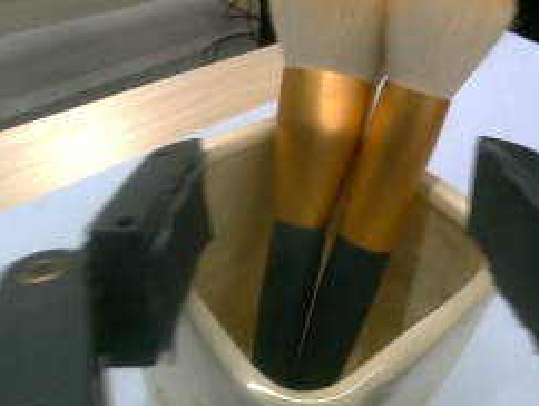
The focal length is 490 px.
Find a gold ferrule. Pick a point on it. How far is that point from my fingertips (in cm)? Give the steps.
Where the fingertips would meet: pixel (333, 174), depth ≈ 11.4 cm
Gold ferrule: pixel (326, 99), depth ≈ 13.8 cm
Forward = object depth − fingertip depth = 13.8 − 11.4 = 2.4 cm
Right of the fingertips ≈ 0.0 cm
Down from the fingertips ≈ -2.0 cm
Distance = √(forward² + right² + down²) = √(2.4² + 0.0² + (-2.0)²) = 3.1 cm
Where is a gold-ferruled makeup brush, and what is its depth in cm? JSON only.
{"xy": [451, 12], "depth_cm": 11.6}
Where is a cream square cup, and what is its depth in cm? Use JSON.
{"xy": [437, 291], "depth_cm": 14.5}
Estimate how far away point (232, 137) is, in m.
0.15
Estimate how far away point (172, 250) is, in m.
0.07
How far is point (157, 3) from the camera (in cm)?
183.9
